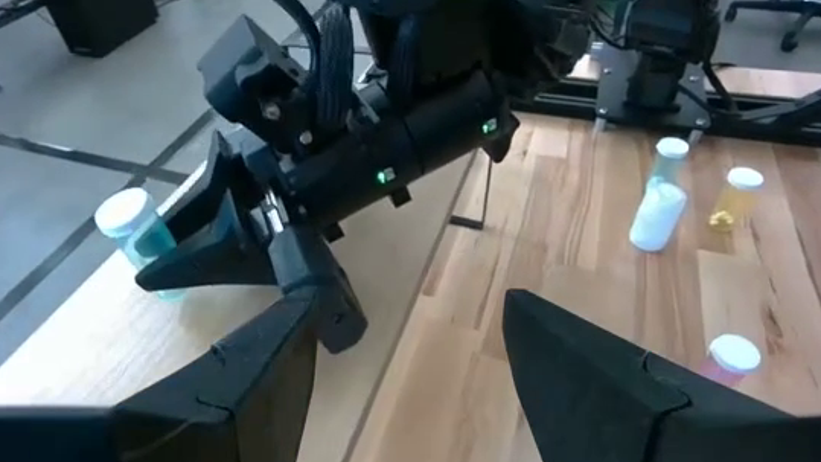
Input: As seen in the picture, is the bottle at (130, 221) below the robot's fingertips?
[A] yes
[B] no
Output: [B] no
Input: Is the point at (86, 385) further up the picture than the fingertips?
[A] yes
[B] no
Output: [B] no
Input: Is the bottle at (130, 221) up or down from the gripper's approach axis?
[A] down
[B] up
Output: [A] down
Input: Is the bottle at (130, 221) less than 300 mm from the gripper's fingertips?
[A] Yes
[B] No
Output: [A] Yes
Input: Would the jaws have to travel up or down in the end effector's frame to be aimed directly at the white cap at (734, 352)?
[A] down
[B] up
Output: [A] down
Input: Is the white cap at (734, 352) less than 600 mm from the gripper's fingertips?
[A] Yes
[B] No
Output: [A] Yes
